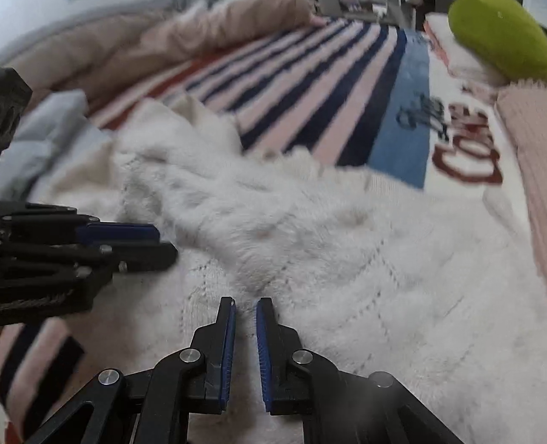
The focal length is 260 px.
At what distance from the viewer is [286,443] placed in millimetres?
77

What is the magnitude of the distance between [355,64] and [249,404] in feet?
1.902

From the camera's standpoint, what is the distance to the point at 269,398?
63mm

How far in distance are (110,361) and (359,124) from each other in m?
0.355

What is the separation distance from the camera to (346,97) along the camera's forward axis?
36.0 cm

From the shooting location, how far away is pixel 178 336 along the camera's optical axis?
0.121 meters

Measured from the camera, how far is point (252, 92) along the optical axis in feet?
1.299

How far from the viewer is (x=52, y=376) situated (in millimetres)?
138

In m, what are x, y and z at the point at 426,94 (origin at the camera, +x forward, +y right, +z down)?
(0.364, 0.274, -0.227)

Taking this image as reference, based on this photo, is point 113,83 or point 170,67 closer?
point 113,83

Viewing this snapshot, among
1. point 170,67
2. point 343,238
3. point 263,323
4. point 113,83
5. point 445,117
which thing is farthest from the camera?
point 170,67

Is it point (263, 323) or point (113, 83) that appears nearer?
point (263, 323)

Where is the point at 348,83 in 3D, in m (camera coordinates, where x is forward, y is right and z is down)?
(0.393, 0.133, -0.237)

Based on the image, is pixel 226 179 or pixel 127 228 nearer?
pixel 127 228

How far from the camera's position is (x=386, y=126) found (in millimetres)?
305

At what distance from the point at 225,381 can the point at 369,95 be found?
0.423m

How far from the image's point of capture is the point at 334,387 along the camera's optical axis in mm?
62

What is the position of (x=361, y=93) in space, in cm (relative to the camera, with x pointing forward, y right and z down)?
(36.8, 14.5, -20.7)

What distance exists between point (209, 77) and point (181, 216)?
43.7 centimetres

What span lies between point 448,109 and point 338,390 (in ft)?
1.466

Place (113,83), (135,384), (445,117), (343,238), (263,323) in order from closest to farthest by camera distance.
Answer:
1. (135,384)
2. (263,323)
3. (343,238)
4. (445,117)
5. (113,83)

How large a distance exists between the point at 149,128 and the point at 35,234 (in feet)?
0.518

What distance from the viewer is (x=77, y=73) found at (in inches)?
16.55
